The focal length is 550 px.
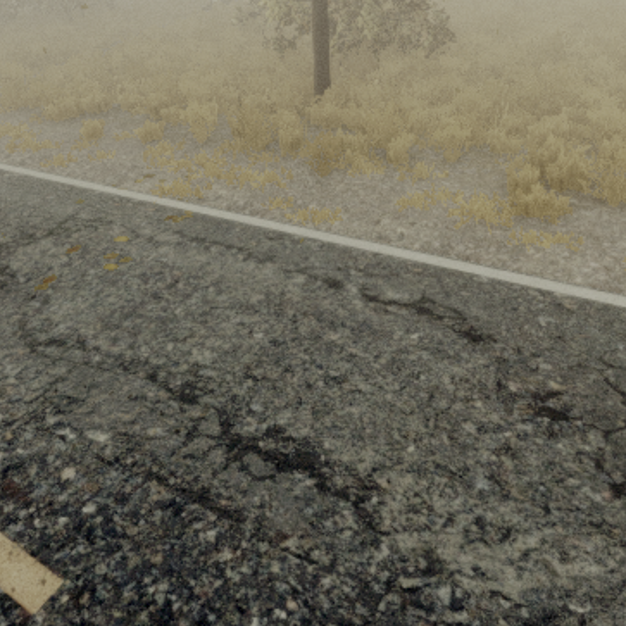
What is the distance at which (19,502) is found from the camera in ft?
11.2

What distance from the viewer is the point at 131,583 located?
298cm

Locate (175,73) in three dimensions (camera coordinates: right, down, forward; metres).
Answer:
(-3.11, -5.40, 11.73)

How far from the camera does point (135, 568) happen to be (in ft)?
9.97

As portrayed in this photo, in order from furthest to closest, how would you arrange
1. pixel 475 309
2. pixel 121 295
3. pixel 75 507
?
pixel 121 295
pixel 475 309
pixel 75 507

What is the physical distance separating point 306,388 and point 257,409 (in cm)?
35

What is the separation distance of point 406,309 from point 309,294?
84 centimetres

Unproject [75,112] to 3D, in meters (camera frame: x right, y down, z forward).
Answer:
(-4.63, -3.91, 10.29)

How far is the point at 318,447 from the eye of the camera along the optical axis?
349cm

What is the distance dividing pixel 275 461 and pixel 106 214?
4.22 meters

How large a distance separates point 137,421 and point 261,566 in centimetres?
133

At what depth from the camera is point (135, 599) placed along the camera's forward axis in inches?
115

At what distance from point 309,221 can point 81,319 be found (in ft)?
8.45

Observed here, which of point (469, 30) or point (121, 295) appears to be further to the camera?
point (469, 30)

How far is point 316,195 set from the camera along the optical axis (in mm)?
6671

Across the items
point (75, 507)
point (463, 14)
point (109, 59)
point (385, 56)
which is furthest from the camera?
point (463, 14)

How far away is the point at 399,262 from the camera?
507 centimetres

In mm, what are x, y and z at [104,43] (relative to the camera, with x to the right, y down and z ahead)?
(-6811, -8776, 16861)

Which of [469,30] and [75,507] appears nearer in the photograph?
[75,507]

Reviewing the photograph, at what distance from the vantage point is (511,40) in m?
11.1

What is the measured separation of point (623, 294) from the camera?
14.9ft

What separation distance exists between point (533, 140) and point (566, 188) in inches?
49.6

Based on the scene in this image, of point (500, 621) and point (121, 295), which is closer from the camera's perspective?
point (500, 621)
